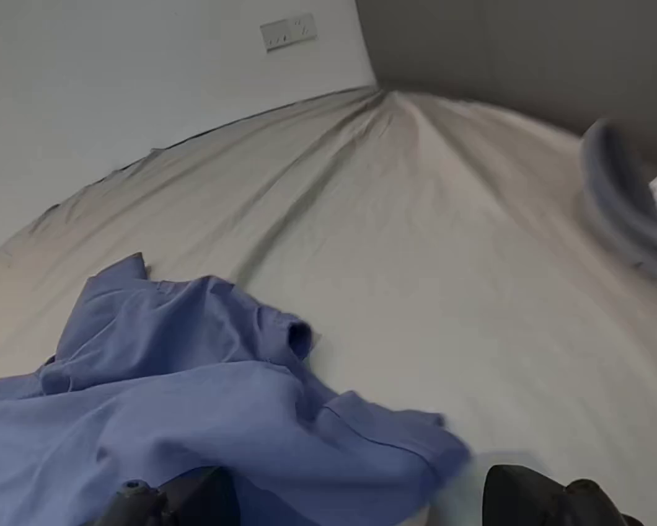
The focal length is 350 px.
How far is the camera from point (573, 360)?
134 mm

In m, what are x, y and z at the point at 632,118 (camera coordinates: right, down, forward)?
(0.322, -0.176, 0.271)

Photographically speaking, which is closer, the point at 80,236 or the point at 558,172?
the point at 558,172

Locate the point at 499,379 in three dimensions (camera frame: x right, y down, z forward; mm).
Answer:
(78, 52, 141)

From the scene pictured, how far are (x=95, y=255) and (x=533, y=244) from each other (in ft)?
1.820

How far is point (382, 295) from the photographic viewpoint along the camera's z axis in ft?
0.690

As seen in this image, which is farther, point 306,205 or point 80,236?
point 80,236

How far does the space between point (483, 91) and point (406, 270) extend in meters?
0.521

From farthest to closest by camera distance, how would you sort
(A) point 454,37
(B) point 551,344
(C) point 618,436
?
(A) point 454,37 > (B) point 551,344 > (C) point 618,436

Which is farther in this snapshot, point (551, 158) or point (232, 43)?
point (232, 43)

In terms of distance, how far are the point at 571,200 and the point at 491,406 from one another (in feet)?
0.648

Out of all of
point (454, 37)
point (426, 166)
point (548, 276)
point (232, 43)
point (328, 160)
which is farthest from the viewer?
point (232, 43)

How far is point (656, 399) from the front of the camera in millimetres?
101

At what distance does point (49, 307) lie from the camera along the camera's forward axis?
0.387m

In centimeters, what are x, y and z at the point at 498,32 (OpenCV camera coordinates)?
(25.0, -37.3, 44.0)

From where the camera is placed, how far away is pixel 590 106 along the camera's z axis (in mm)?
330

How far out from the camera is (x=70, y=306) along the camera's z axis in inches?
14.03

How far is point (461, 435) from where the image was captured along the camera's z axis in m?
0.126

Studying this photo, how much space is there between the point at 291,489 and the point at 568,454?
0.108 m

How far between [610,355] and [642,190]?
0.150m

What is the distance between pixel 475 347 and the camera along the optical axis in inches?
6.29

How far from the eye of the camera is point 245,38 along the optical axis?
3.356 feet

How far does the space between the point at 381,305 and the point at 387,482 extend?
0.115 meters
